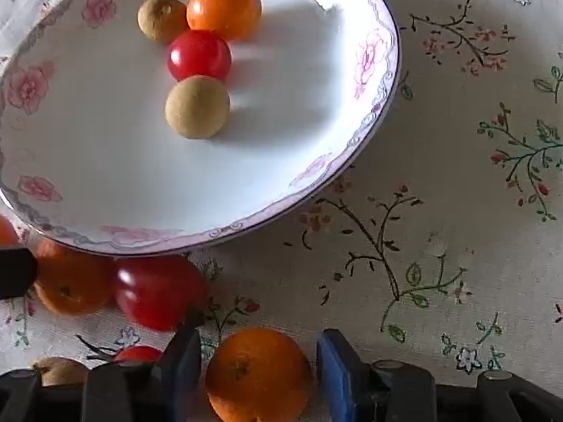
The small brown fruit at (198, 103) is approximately 1.0 inches in width.
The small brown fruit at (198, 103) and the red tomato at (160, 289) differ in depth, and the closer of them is the red tomato.
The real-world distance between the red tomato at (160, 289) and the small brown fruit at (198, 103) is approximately 3.0 inches.
